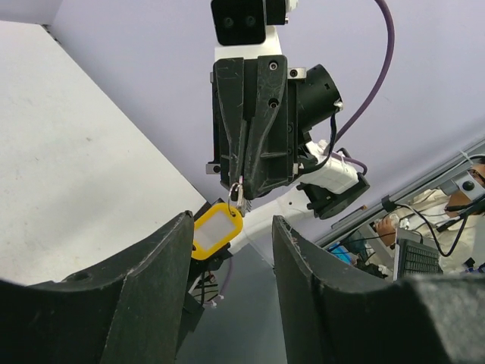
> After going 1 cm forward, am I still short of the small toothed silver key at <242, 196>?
yes
